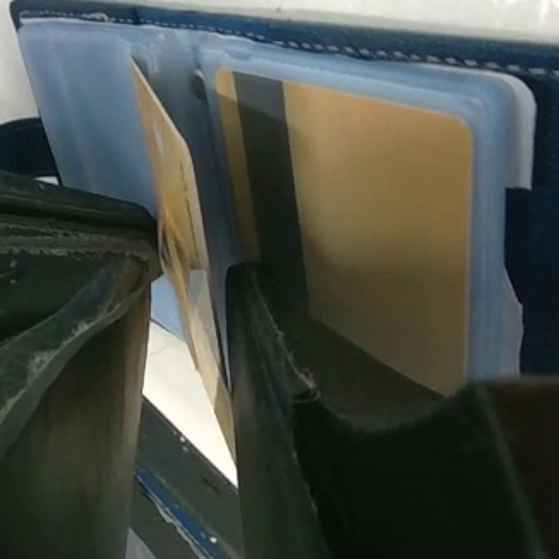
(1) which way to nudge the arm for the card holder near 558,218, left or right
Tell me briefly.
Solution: Easy: right.
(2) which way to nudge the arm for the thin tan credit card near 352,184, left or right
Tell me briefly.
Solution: Easy: right.
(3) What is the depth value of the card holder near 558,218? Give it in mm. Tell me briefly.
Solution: Roughly 95 mm.
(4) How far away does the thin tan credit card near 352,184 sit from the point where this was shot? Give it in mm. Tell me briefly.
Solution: I'd estimate 117 mm.
